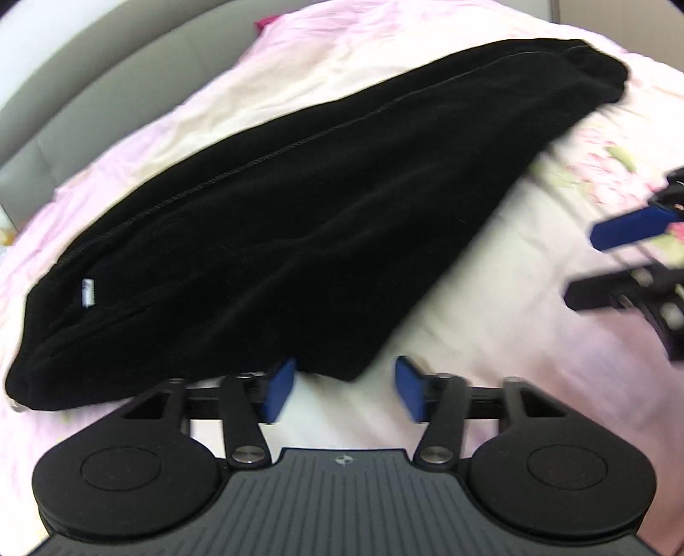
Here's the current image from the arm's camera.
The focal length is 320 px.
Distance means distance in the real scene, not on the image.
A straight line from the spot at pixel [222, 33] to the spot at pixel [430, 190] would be 95.9 cm long.
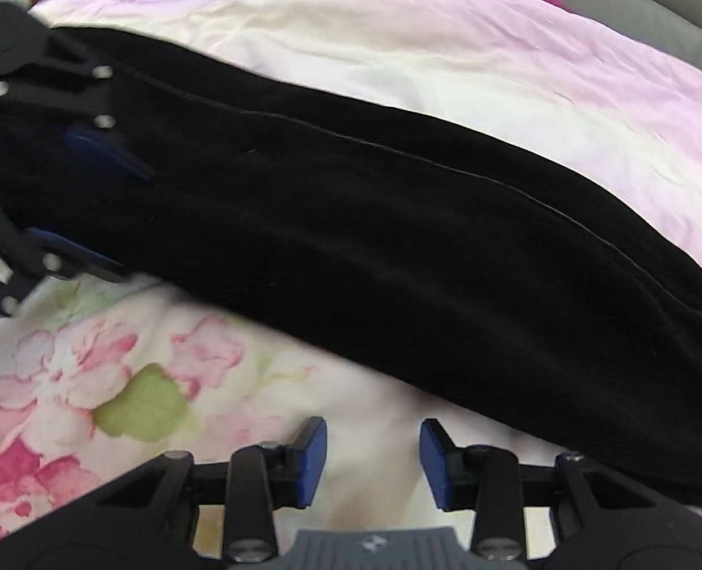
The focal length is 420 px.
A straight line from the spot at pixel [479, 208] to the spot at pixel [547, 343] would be 9.3 cm long.
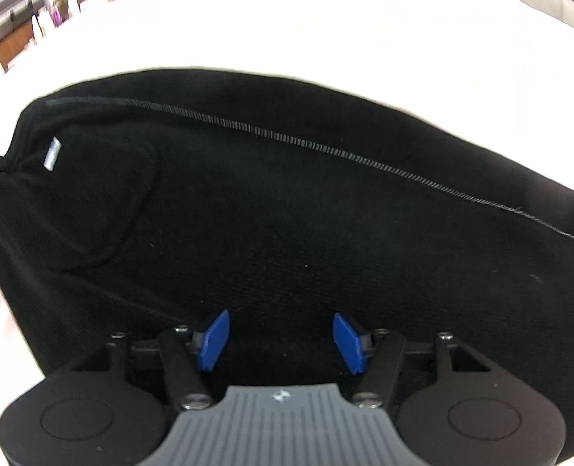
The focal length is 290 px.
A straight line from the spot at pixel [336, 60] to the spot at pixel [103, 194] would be 26.4 cm long.
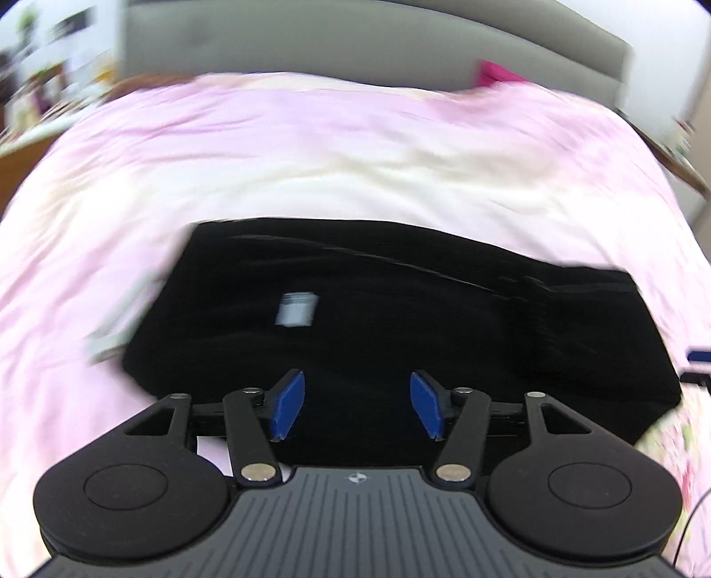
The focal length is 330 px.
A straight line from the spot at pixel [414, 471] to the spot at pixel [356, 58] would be 97.6 cm long.
